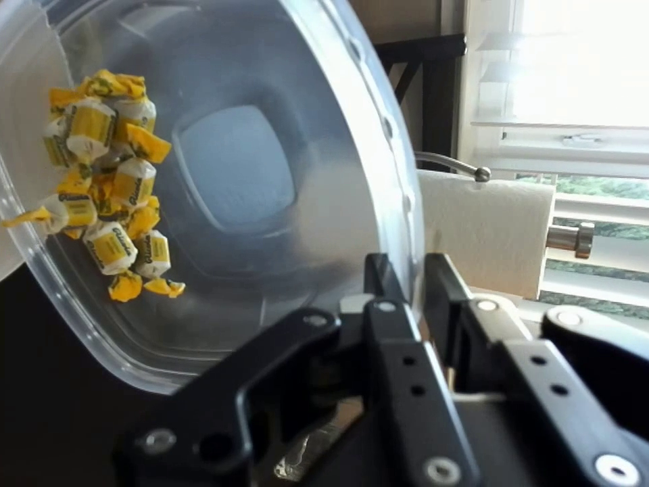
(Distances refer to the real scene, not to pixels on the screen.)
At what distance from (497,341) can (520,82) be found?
30.14 inches

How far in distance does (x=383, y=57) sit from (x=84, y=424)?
610mm

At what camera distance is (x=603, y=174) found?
80.8 cm

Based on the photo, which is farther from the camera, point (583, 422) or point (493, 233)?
point (493, 233)

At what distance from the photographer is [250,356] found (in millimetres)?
106

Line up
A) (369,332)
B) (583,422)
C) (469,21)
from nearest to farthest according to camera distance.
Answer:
(583,422), (369,332), (469,21)

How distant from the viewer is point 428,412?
0.269 ft

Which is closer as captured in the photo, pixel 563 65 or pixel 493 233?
pixel 493 233

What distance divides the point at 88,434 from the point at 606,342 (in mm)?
382

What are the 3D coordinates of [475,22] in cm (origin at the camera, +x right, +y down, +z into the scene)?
(21.6, -31.7, 71.4)

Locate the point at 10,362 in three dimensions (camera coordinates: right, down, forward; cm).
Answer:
(-20.1, 7.6, 31.6)

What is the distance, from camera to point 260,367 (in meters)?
0.102

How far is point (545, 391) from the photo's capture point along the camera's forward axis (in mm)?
89

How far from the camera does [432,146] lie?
2.702ft

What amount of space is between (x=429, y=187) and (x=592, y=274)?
1.752 feet

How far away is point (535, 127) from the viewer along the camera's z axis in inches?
31.62

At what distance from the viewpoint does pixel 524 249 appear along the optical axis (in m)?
0.506
